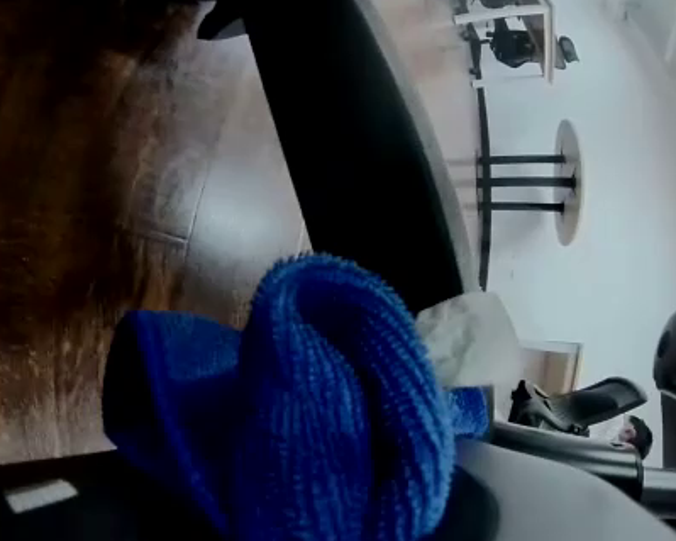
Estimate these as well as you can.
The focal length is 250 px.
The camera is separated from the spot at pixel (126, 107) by 10.4 centimetres.
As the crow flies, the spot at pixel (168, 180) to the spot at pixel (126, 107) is 5.0 centimetres.
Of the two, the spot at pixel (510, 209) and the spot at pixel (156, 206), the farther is the spot at pixel (510, 209).
